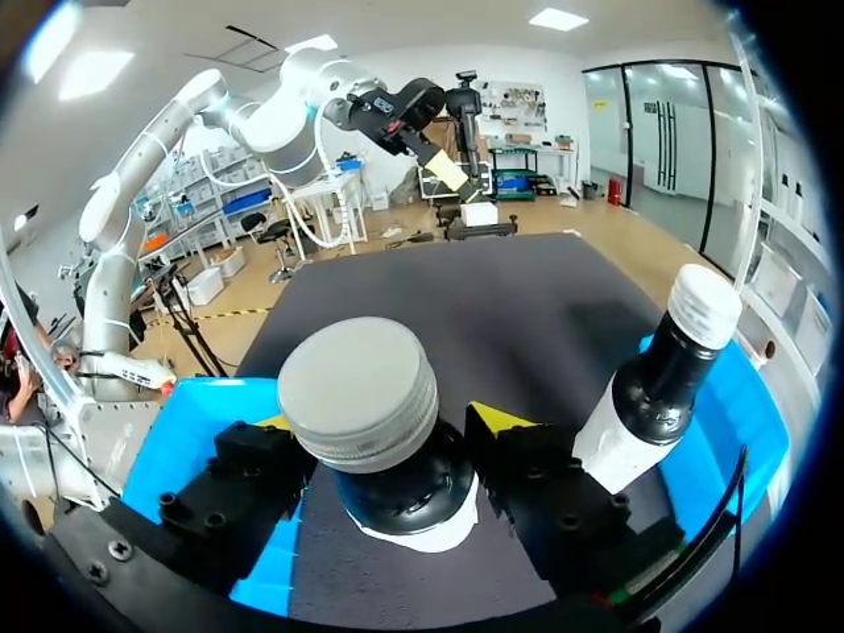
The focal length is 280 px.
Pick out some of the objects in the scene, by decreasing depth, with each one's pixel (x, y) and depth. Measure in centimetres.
white storage bin: [380, 202]; 373.4 cm
white table: [566, 177]; 371.3 cm
blue plastic bin: [259, 197]; 345.3 cm
white box: [252, 169]; 333.1 cm
red fire extinguisher: [613, 197]; 306.7 cm
blue plastic bin: [346, 165]; 266.0 cm
white storage bin: [234, 263]; 265.1 cm
white box: [472, 214]; 228.6 cm
white storage bin: [206, 285]; 219.9 cm
black stool: [255, 223]; 219.9 cm
white table: [350, 182]; 216.7 cm

